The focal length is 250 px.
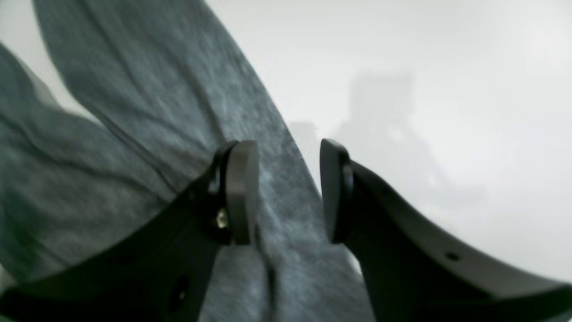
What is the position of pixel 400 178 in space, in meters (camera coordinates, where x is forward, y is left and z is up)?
(0.179, -0.083, -0.013)

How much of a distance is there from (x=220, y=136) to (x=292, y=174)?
6.1 centimetres

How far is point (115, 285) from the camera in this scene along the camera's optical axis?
0.046m

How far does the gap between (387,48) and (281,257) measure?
0.574ft

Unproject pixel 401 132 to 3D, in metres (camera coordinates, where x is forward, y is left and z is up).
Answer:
(0.177, -0.083, 0.021)

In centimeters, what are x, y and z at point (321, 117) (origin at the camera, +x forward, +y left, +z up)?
(18.5, -2.6, 3.3)

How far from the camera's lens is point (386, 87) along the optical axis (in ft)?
0.584

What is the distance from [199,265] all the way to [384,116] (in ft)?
0.512

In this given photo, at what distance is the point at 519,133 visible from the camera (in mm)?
168

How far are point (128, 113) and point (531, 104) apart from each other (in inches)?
11.21

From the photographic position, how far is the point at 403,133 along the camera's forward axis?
17.7 centimetres

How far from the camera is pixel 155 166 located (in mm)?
178

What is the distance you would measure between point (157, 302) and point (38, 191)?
0.649 feet

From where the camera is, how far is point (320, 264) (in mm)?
184

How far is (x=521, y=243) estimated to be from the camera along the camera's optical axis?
0.172 metres

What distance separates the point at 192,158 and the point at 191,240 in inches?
4.55

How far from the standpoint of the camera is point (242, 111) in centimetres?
18.3

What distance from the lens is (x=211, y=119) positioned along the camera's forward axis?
176 mm
